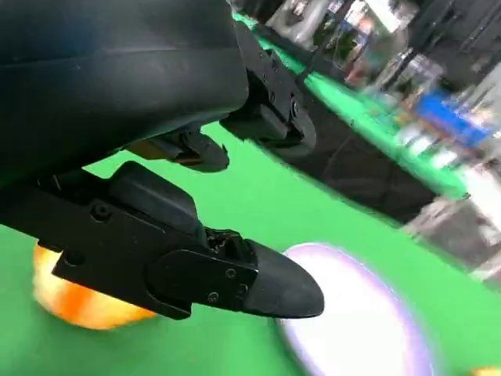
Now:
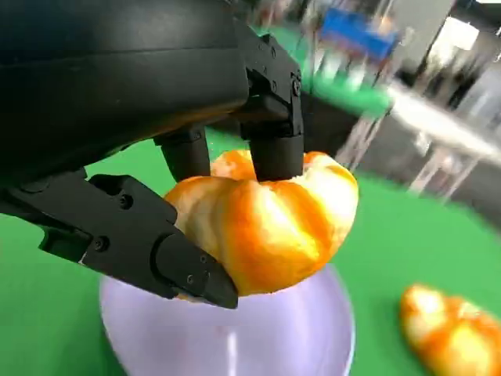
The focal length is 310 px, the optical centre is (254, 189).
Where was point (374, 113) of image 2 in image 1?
[454, 193]
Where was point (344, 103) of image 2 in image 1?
[426, 178]
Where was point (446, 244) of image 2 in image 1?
out of view
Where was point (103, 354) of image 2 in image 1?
[275, 337]
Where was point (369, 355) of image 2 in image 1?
out of view
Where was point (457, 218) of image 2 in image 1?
out of view
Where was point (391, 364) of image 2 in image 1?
out of view
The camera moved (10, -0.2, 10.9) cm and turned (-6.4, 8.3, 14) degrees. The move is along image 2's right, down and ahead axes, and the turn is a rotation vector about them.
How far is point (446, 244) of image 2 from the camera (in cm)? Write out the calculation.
Match in image 1: out of view, so can't triangulate
Estimated depth ~ 49.0 cm
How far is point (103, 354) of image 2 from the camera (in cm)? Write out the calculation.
Match in image 1: (275, 337)
Lens distortion: small
Without the rotation = (275, 337) rotated by (6.4, -8.3, -14) degrees = (260, 292)
Disparity in x = 260 - 103 = 157 px
Pixels from centre = 260 - 254 = 6 px
Depth = (focal length * move right - pixels from centre * move ahead) / disparity = (310 * 10 - 6 * 10.9) / 157 = (3100 - 65.4) / 157 = 3034.6 / 157 = 19.3 cm
